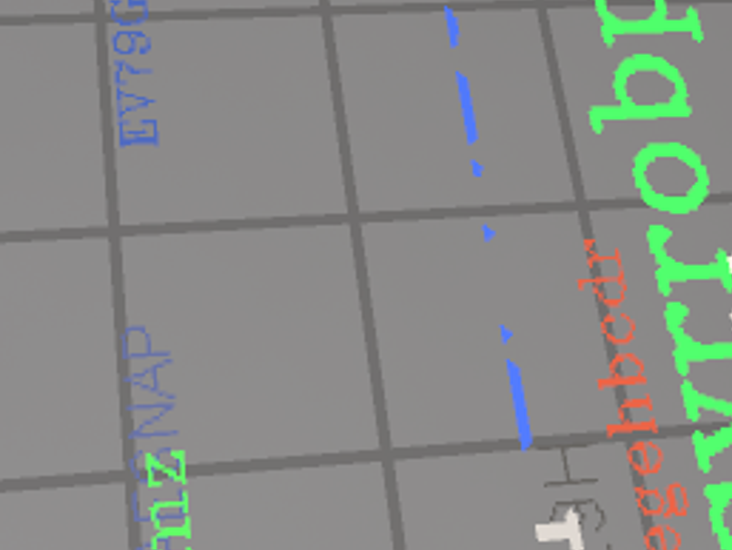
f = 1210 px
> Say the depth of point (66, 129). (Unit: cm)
approx. 21.9 centimeters
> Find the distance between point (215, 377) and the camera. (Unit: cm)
approx. 20.9 centimeters
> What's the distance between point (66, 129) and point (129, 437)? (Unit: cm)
approx. 5.9 centimeters
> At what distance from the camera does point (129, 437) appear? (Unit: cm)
approx. 20.2 centimeters
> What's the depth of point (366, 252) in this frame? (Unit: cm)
approx. 22.2 centimeters
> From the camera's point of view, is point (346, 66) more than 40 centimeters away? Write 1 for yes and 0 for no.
0
